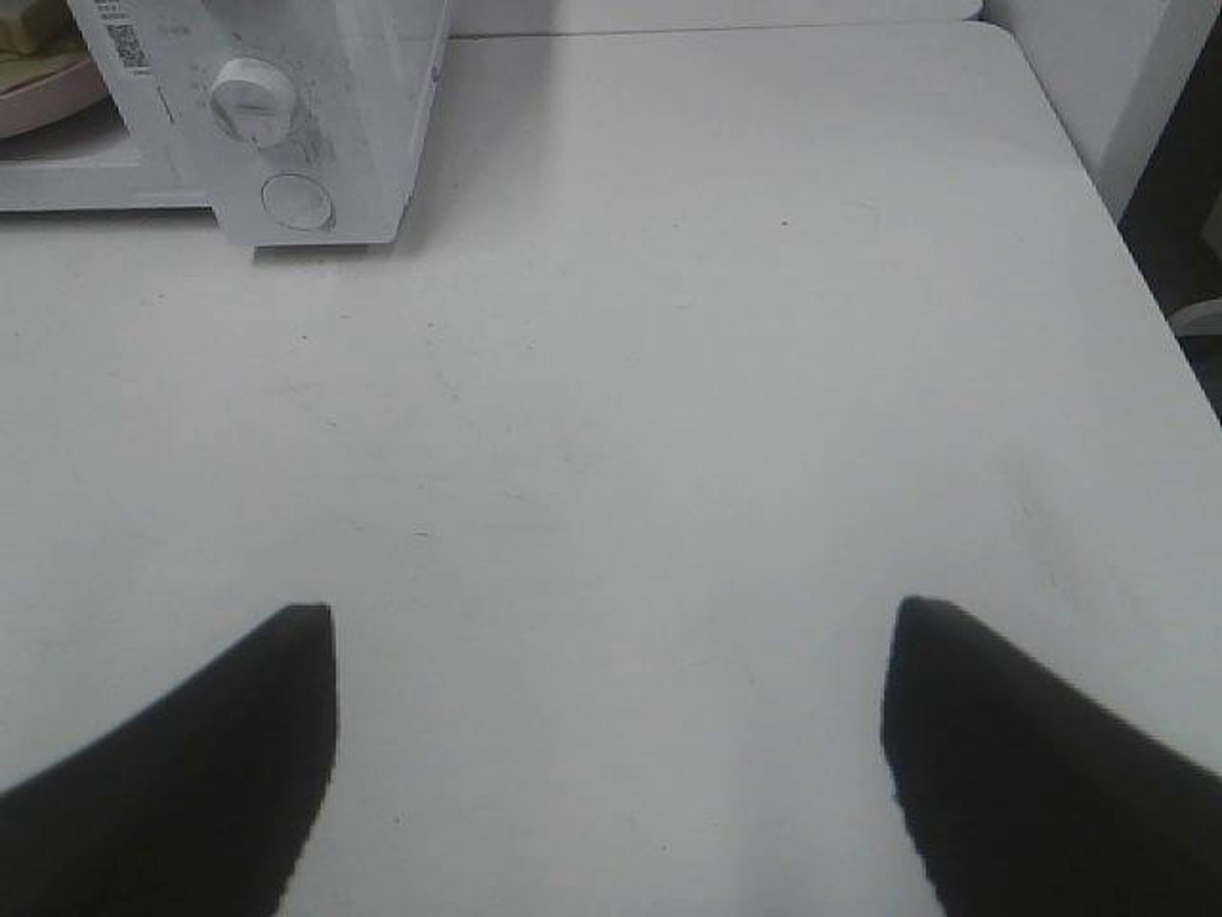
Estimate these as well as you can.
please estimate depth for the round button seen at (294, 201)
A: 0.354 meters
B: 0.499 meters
B

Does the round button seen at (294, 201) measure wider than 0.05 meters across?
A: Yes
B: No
B

